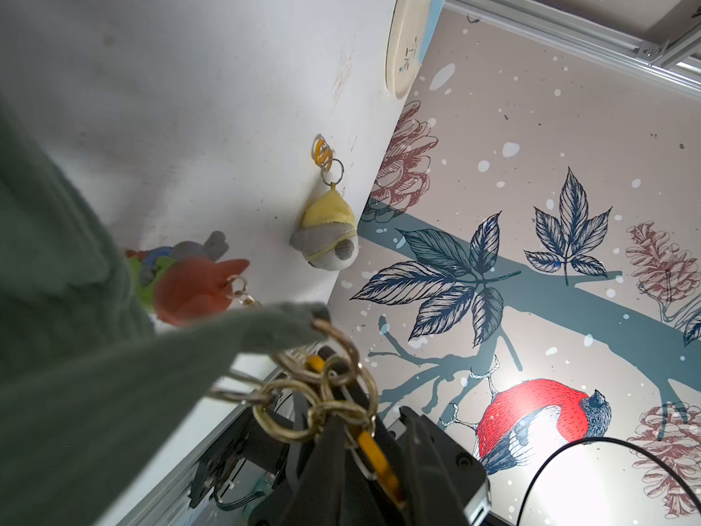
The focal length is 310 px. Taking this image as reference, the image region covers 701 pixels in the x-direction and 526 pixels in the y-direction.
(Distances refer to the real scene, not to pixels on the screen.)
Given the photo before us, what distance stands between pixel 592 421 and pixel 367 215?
2.132 ft

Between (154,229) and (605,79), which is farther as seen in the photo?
(605,79)

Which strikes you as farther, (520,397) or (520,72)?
(520,397)

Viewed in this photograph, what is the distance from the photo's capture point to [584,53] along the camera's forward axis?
1.835 feet

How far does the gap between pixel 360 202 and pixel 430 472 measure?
1.723 feet

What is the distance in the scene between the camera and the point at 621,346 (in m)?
0.599

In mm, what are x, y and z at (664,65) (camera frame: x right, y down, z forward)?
(577, -340, 508)

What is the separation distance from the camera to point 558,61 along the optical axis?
57.6cm

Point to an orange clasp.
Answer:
(375, 459)

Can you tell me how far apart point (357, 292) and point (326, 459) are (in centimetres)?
65.2

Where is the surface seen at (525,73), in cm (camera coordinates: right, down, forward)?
(35.9, -36.4, 59.3)

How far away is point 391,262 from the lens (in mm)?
702

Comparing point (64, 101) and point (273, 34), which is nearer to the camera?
point (64, 101)

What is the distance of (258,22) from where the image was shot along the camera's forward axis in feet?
0.553

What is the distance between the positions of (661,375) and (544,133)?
20.81 inches

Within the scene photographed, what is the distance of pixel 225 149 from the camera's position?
7.36 inches

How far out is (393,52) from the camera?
377 millimetres

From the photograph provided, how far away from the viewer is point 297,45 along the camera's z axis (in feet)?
0.683

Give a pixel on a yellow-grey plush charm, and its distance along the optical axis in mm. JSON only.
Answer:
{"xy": [326, 236], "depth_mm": 321}
